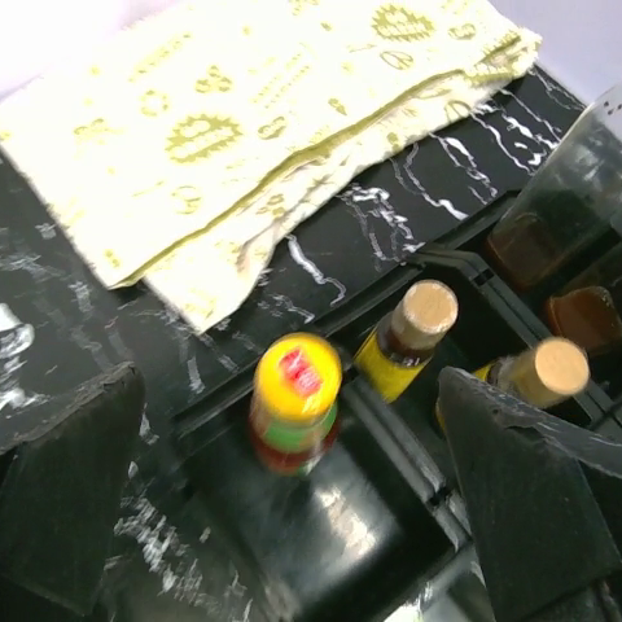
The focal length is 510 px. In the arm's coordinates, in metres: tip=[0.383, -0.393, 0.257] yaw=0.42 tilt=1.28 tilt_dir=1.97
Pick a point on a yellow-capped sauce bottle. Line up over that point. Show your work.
Yellow-capped sauce bottle: pixel (294, 423)
Where the gripper would land: (285, 424)
Offset right in the picture ≈ 0.004 m
Offset up in the picture ≈ 0.001 m
Picture right, in the arm's axes = (cos(yaw), sin(yaw)) = (cos(0.42), sin(0.42)) = (0.913, 0.408)
Picture up, in the arm's axes = (-sin(yaw), cos(yaw)) = (-0.408, 0.913)
Move = offset right * picture right + offset up * picture up = 0.004 * (0.913, 0.408) + 0.001 * (-0.408, 0.913) = (0.003, 0.003) m
New position = tip + move = (0.383, -0.393) + (0.003, 0.003) = (0.386, -0.390) m
Length of the move = sqrt(0.003^2 + 0.003^2) = 0.004 m
Lined up before moving (within 0.02 m)? 0.004 < 0.02, so yes
